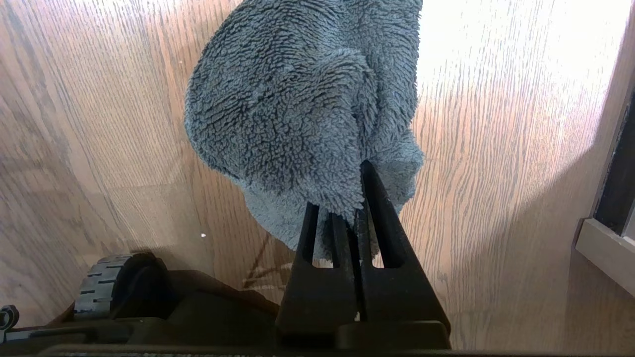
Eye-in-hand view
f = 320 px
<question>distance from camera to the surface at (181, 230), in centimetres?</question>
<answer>About 51.3 cm.</answer>
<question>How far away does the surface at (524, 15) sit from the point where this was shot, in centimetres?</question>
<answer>About 39.1 cm.</answer>
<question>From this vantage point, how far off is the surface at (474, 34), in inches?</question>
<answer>About 15.6 in.</answer>
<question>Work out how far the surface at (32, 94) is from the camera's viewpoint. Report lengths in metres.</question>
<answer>About 0.425 m.</answer>
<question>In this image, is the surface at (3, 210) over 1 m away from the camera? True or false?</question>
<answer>False.</answer>
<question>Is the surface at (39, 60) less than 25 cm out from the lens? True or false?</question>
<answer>False.</answer>
